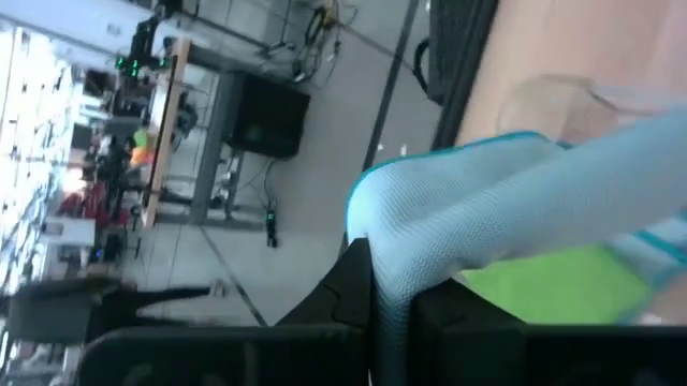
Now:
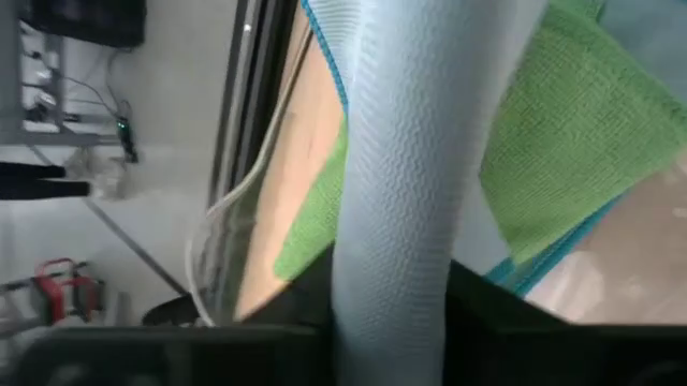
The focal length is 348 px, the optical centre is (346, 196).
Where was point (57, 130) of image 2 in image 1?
[224, 216]
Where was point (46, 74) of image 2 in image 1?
[228, 176]
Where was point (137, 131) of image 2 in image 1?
[280, 221]
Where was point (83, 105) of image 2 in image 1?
[246, 199]
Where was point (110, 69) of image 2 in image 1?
[268, 172]
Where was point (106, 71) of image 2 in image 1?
[266, 174]
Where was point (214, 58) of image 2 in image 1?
[350, 169]
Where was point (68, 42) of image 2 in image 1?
[245, 153]
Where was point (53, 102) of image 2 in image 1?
[226, 196]
